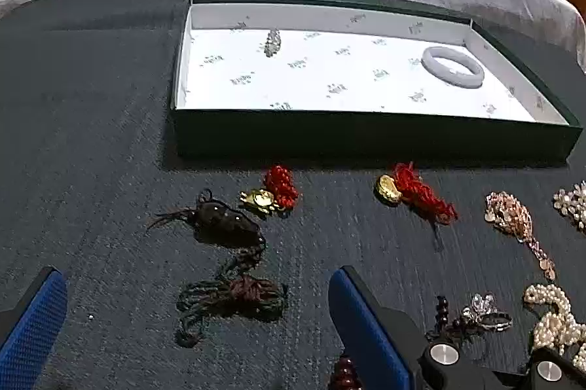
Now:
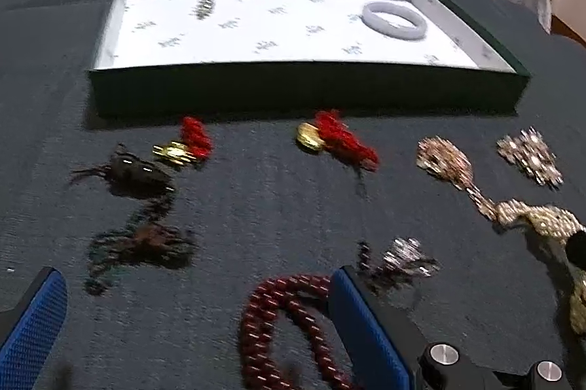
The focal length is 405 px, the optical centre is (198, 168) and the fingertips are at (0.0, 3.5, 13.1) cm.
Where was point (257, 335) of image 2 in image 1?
[353, 389]
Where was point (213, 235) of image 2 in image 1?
[301, 288]
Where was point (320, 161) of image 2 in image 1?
[398, 213]
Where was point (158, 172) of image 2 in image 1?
[246, 220]
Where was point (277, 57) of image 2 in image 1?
[353, 106]
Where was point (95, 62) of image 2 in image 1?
[175, 99]
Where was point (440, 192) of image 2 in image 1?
[506, 246]
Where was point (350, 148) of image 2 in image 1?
[427, 202]
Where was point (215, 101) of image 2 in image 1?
[296, 148]
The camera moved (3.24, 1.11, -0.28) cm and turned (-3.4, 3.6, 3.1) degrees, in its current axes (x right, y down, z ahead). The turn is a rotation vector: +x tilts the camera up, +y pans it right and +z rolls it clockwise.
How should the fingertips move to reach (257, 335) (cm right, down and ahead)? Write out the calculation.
Same point in image 1: (353, 389)
Lens distortion: too large to triangulate
Estimated depth ≈ 14.4 cm
Right of the camera ≈ 2.2 cm
Down from the camera ≈ 6.4 cm
From the fingertips = (right, down, depth) − fingertips = (2.2, 6.4, 14.4) − (0.0, 3.5, 13.1) = (2.2, 2.9, 1.3) cm
If I closed now, would that point be between the fingertips? no
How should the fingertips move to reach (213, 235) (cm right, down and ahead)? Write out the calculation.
Same point in image 1: (301, 288)
Lens distortion: too large to triangulate
Estimated depth ≈ 18.3 cm
Right of the camera = (x − centre x) × depth ÷ focal length = (213 − 198) × 18.3 ÷ 405 = 0.7 cm
Down from the camera = (y − centre y) × depth ÷ focal length = (235 − 168) × 18.3 ÷ 405 = 3.0 cm
From the fingertips = (right, down, depth) − fingertips = (0.7, 3.0, 18.3) − (0.0, 3.5, 13.1) = (0.7, -0.5, 5.2) cm
If I closed now, would that point be between the fingertips? no
